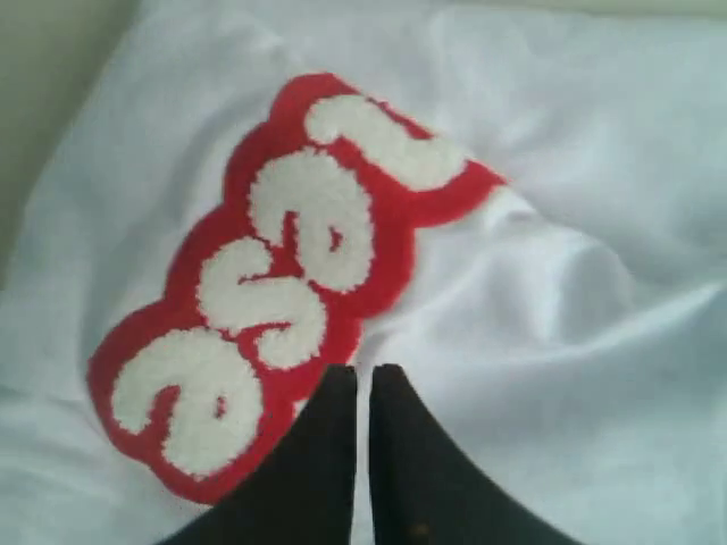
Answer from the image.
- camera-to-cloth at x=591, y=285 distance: 18 centimeters
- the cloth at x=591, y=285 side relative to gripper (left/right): right
